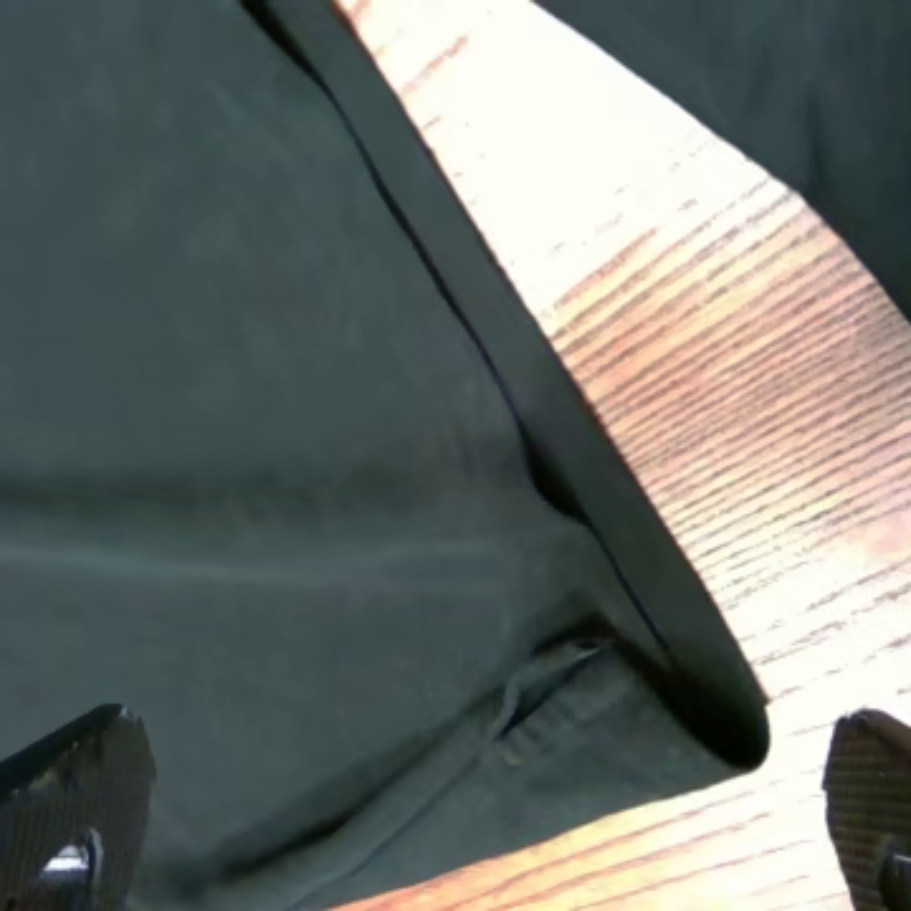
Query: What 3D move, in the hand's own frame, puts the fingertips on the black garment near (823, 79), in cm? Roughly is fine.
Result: Right: 6 centimeters, up: 7 centimeters, forward: 8 centimeters
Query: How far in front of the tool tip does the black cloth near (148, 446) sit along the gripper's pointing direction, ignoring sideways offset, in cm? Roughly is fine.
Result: Around 14 centimeters
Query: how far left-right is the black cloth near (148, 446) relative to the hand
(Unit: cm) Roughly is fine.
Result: Left: 10 centimeters
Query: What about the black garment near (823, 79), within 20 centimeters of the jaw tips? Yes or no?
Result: Yes
